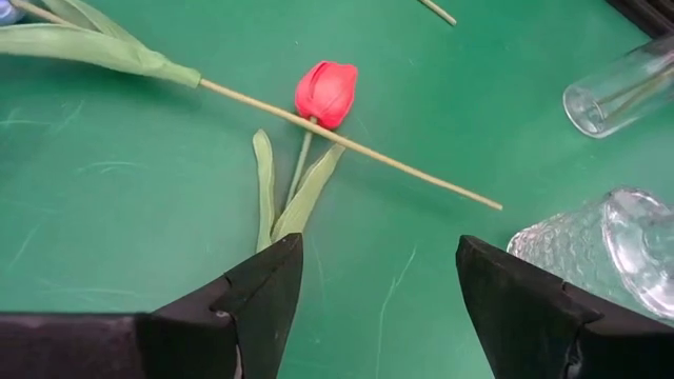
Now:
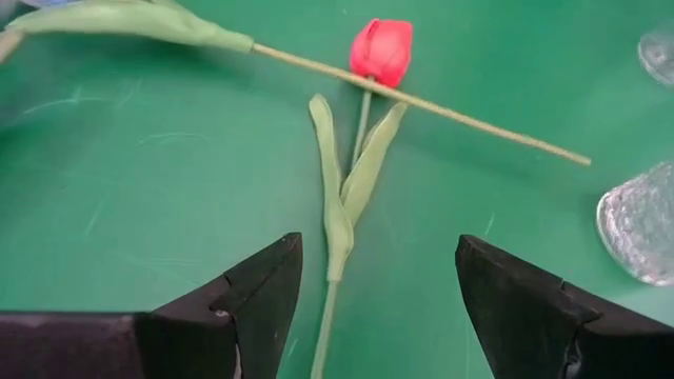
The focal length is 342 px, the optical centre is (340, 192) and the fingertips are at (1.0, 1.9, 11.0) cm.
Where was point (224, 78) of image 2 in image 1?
[166, 106]
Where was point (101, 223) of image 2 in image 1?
[31, 251]
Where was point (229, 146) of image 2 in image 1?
[167, 178]
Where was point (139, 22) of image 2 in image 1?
[86, 51]
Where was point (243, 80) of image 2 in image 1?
[185, 109]
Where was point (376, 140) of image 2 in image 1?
[313, 179]
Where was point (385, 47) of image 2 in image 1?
[329, 91]
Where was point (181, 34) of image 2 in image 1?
[128, 64]
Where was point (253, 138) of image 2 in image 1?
[192, 170]
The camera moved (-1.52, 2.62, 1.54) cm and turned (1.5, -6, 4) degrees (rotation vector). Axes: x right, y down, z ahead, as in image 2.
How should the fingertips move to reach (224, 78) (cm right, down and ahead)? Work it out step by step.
In image 1: (166, 106)
Lens distortion: small
Without the rotation = (166, 106) rotated by (-1.5, 6, -4) degrees = (205, 130)
Disparity in y = 130 - 78 = 52 px
Pixels from centre = 130 - 192 = -62 px
Depth = (focal length * move down - pixels from centre * move ahead) / disparity = (342 * 2.62 - (-62) * 1.54) / 52 = (896.04 - (-95.48)) / 52 = 991.52 / 52 = 19.1 cm
Right of the camera = (x - centre x) * depth / focal length = (224 - 340) * 19.1 / 342 = -6.5 cm
Down from the camera = (y - centre y) * depth / focal length = (78 - 192) * 19.1 / 342 = -6.4 cm
Offset = (right, down, depth) - fingertips = (-6.5, -6.4, 19.1) - (1.0, 1.9, 11.0) = (-7.5, -8.3, 8.1) cm
If I closed now, would that point be between the fingertips? no
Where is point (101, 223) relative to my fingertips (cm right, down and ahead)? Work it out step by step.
In image 1: (31, 251)
Lens distortion: small
Without the rotation = (31, 251) rotated by (-1.5, 6, -4) degrees = (94, 274)
Disparity in y = 274 - 223 = 51 px
Pixels from centre = 274 - 192 = 82 px
Depth = (focal length * move down - pixels from centre * move ahead) / disparity = (342 * 2.62 - 82 * 1.54) / 51 = (896.04 - 126.28) / 51 = 769.76 / 51 = 15.1 cm
Right of the camera ~ -10.7 cm
Down from the camera ~ 1.4 cm
Offset = (right, down, depth) - fingertips = (-10.7, 1.4, 15.1) - (1.0, 1.9, 11.0) = (-11.7, -0.5, 4.1) cm
If I closed now, would that point be between the fingertips? no
